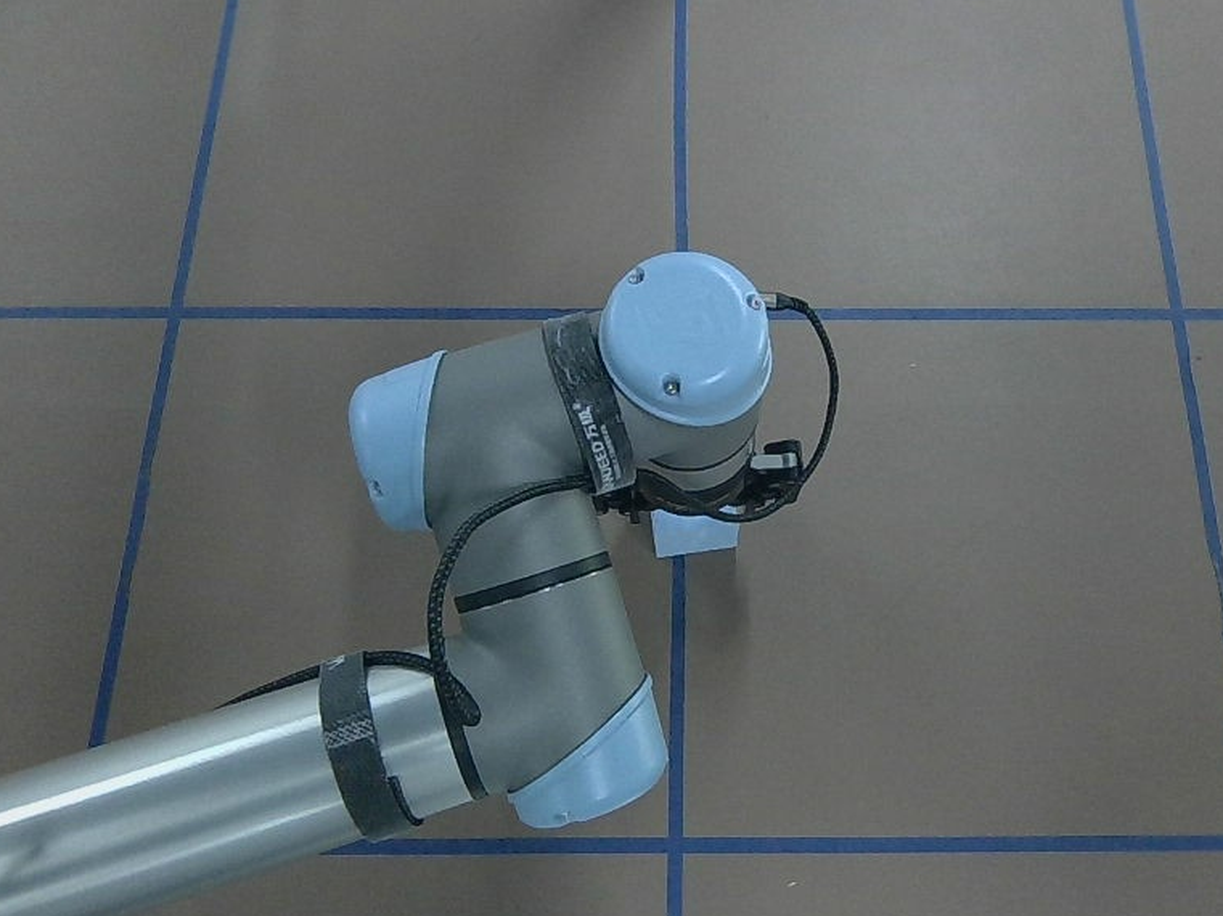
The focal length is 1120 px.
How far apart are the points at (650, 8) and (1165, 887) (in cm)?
81.9
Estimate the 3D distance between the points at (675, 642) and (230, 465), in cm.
36.5
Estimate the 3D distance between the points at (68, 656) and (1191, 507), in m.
0.83
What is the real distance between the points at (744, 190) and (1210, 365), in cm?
40.0
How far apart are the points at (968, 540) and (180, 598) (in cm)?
57.6
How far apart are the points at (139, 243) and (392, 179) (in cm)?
21.1
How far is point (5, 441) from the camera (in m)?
0.85
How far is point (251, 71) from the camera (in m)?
0.97
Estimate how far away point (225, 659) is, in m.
0.80
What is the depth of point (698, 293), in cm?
49.4
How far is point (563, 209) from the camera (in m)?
0.93
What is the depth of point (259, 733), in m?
0.48
